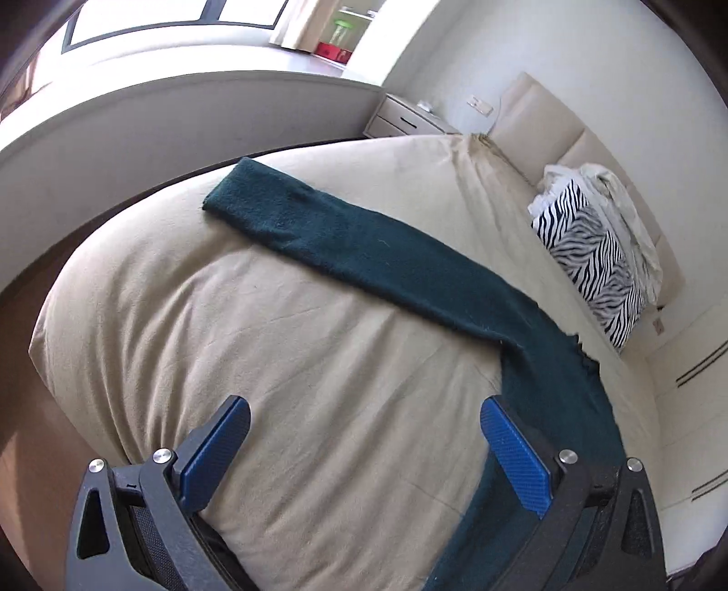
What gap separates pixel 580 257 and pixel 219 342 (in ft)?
3.121

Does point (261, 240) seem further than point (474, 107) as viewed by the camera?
No

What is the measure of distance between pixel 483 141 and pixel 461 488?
5.733 ft

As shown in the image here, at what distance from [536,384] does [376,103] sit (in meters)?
1.829

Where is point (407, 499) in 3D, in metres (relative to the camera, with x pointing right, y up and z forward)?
(0.030, -0.126, 0.158)

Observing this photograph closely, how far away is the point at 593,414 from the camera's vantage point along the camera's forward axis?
1.187 feet

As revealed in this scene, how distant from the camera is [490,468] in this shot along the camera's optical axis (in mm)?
192

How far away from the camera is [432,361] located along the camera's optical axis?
22.8cm

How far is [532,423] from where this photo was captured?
256mm

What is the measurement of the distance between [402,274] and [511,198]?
0.748 meters

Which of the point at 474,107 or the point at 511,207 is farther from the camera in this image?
the point at 474,107

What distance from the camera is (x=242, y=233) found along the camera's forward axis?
20.4 centimetres

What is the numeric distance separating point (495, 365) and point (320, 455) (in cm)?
20.6

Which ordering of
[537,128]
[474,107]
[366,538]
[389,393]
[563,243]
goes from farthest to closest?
[474,107], [537,128], [563,243], [389,393], [366,538]

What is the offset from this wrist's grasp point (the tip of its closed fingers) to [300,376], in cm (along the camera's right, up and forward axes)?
(-4.0, -0.5, 4.0)

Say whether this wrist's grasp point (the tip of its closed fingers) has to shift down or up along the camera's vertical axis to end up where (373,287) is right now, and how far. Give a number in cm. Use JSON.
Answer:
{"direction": "up", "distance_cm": 5.7}

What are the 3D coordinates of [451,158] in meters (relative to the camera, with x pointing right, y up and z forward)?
(0.237, 0.420, 0.644)

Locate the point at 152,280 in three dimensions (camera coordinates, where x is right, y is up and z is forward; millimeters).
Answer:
(-143, 23, 148)

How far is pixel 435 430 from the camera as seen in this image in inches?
7.69

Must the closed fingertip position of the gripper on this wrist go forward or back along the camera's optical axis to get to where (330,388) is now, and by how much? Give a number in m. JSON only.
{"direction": "forward", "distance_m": 0.046}

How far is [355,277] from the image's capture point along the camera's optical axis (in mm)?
226

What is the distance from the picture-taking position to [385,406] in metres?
0.187

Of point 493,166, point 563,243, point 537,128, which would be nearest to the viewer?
point 563,243

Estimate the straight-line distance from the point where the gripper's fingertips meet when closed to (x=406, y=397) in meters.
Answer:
0.080

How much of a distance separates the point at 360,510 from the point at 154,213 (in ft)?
0.884

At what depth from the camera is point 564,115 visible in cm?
103.4
